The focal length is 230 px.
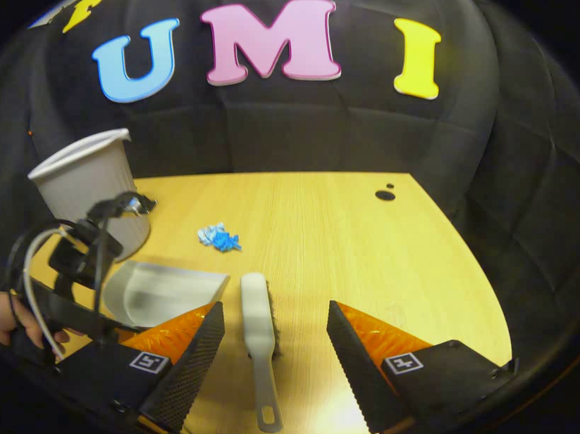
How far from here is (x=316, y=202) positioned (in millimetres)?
542

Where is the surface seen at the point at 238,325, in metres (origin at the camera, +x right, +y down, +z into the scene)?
(-0.067, 0.168, 0.267)

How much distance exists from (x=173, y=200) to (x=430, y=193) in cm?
87.2

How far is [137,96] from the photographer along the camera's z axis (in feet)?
1.542

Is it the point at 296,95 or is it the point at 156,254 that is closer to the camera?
the point at 156,254

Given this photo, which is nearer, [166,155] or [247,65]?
[247,65]

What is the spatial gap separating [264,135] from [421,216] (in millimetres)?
482

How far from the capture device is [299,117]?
560mm

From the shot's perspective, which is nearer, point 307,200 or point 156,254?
point 156,254

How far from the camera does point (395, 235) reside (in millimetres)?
427

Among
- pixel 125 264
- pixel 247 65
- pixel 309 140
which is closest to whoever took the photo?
pixel 125 264

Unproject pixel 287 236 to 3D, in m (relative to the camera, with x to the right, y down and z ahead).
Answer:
(-0.004, 0.044, 0.435)

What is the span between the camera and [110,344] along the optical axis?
2.30 inches

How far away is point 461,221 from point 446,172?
290mm

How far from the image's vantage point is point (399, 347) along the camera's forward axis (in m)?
0.082

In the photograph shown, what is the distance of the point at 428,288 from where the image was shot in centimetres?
30.5

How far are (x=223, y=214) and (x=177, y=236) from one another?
0.122m

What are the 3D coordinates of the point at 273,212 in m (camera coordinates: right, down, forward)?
(-0.036, -0.012, 0.506)

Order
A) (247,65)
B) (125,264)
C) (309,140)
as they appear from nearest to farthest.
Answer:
(125,264) → (247,65) → (309,140)

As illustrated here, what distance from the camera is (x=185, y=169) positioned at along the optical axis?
660 mm

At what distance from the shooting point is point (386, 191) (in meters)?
0.580

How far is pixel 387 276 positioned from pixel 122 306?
42.2 cm

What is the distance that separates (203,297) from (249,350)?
0.136 m
